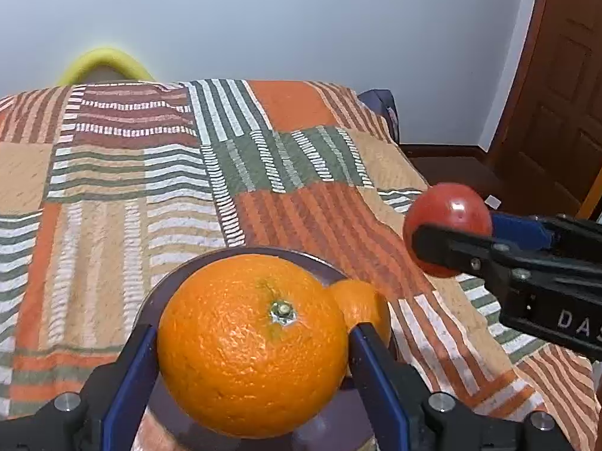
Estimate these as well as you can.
How about the orange at 253,336, does it exceed 1 inch across?
A: No
B: Yes
B: Yes
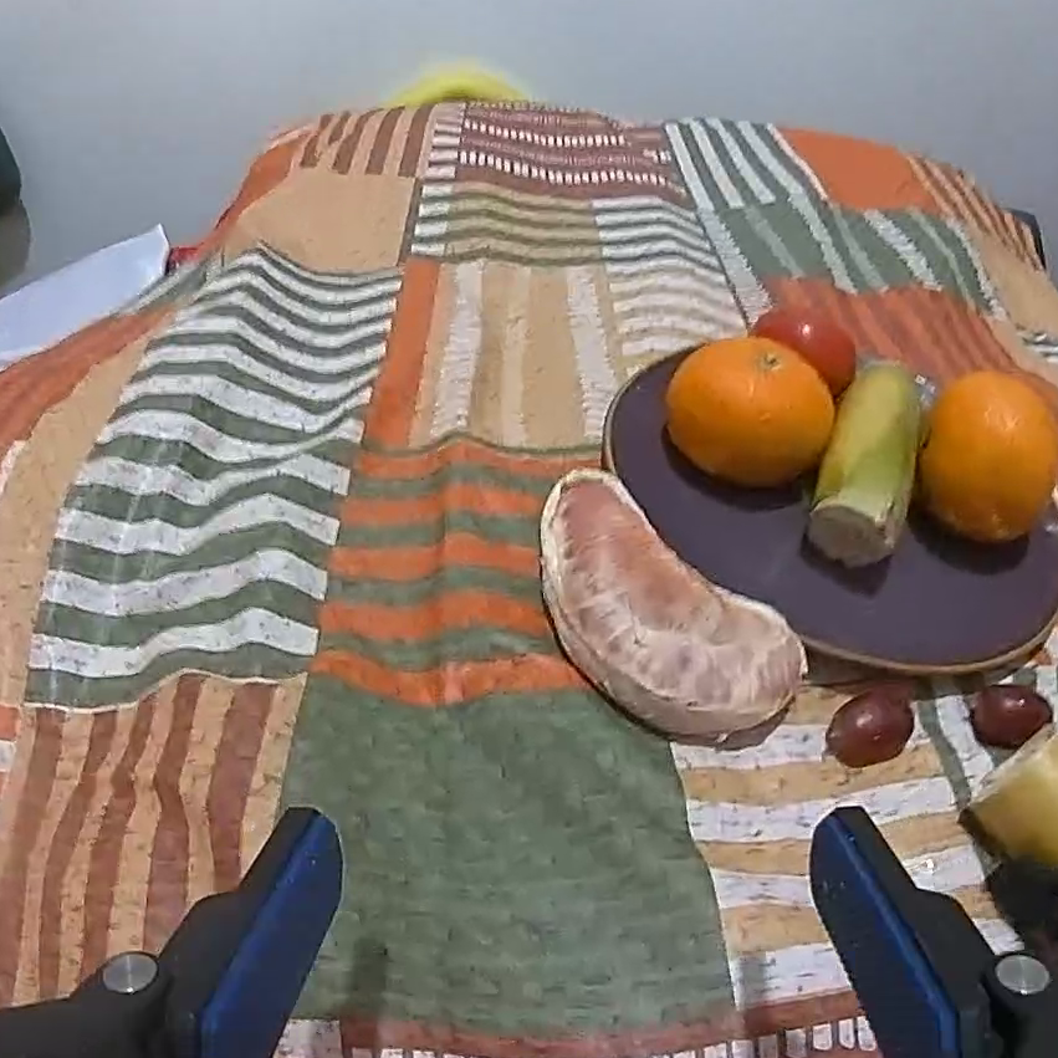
How about the peeled pomelo segment at 698,662, does it exceed 3.1 inches across?
A: No
B: Yes
A: No
